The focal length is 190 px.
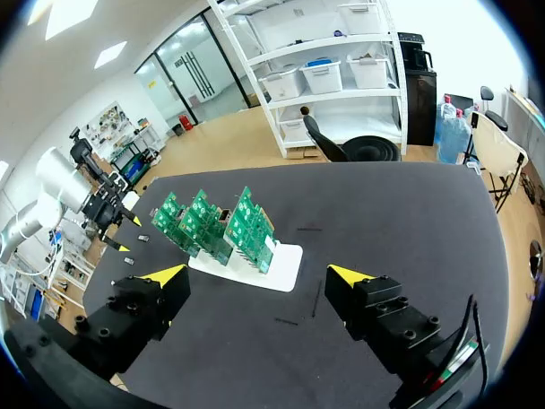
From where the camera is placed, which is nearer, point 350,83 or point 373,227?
point 373,227

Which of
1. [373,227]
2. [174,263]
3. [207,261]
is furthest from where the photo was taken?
[174,263]

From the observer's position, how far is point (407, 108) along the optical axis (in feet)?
3.260

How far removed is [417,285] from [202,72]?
4012 millimetres

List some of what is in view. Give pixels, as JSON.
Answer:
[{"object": "boards", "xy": [217, 226]}]

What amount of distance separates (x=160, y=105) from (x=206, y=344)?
4.984 m

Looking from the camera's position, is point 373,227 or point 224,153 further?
point 224,153

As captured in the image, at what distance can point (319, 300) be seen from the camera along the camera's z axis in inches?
9.23

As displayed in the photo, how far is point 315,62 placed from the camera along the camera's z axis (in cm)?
115.1

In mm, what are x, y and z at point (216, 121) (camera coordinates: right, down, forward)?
(-1129, -1693, 3480)

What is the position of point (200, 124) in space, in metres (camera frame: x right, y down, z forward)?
(-1.635, -1.839, 3.834)

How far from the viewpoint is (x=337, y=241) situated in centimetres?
28.7

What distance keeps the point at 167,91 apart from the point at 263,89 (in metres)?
3.326

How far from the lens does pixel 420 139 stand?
1217mm

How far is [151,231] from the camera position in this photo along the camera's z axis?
0.498 meters

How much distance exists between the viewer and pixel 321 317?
8.58 inches

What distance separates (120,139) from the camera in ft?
9.549

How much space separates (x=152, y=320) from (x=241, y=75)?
11.797ft
